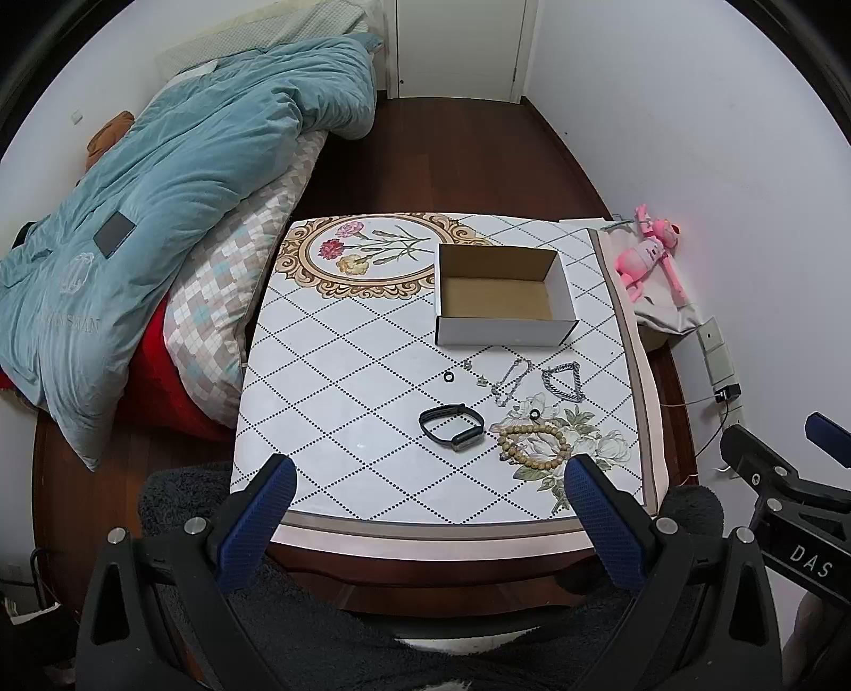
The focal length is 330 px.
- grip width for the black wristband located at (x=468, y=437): 7.2 centimetres.
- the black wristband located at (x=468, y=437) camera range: 35.2 centimetres.
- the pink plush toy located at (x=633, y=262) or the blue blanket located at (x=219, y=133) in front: The blue blanket.
